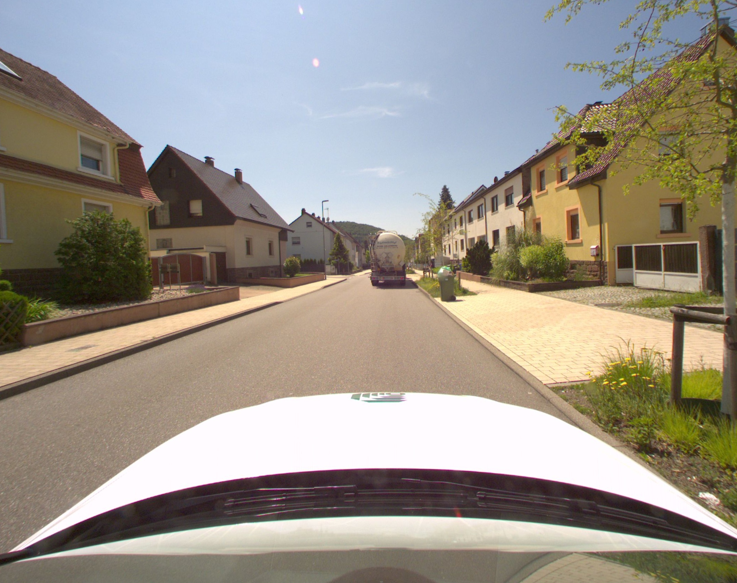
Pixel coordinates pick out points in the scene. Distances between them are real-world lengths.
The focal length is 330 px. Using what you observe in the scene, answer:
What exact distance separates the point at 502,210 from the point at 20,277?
2580 centimetres

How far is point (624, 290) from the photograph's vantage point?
37.5ft

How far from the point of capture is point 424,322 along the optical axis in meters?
8.84

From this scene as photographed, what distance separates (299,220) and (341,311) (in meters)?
48.6

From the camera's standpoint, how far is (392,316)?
10134mm

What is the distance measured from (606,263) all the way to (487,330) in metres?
9.38

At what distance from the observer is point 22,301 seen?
6376 mm

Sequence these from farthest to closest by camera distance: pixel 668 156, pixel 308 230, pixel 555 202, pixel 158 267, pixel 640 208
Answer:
pixel 308 230 → pixel 555 202 → pixel 158 267 → pixel 640 208 → pixel 668 156

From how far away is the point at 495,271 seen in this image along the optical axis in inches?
860

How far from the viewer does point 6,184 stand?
31.8ft

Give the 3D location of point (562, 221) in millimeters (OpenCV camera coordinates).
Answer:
(9823, -3502, 16489)

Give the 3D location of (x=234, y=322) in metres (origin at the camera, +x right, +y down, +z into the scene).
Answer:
(-3.82, 0.85, 9.65)

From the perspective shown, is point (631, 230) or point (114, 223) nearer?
point (114, 223)

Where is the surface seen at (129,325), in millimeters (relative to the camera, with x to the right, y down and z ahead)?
(-6084, 843, 8685)

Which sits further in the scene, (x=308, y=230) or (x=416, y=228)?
(x=308, y=230)

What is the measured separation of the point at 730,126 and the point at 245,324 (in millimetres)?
9488

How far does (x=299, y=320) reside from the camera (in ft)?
31.7

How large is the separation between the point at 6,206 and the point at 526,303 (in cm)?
1603

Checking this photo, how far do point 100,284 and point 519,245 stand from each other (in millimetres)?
17848

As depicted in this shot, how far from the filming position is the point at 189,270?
1906 cm

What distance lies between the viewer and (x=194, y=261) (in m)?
19.5

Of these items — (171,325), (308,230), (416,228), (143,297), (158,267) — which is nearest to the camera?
(171,325)

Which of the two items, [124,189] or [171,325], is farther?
[124,189]
